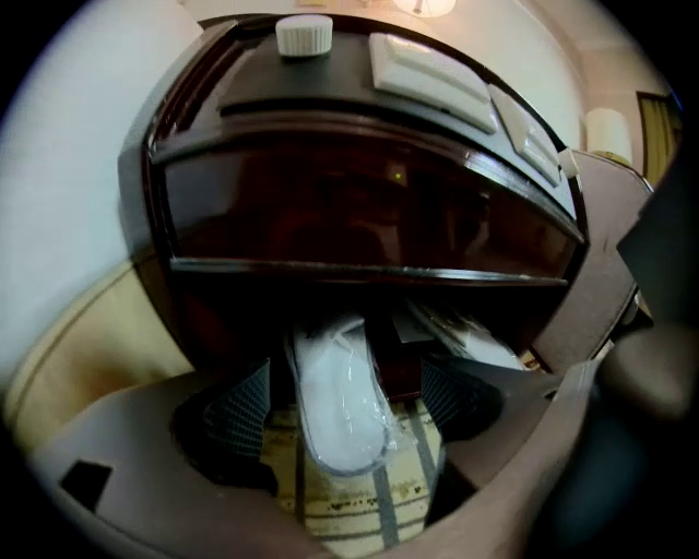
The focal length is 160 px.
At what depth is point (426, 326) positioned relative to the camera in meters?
0.284

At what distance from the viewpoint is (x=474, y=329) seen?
0.785 ft

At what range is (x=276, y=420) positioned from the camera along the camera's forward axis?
0.216 metres

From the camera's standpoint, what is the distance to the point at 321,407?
109 mm

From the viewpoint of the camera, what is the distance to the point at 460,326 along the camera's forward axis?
0.239 metres

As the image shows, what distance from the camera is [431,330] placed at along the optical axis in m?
0.268

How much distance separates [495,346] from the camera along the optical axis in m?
0.212

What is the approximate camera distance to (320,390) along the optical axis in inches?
4.47

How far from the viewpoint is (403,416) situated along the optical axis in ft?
0.810
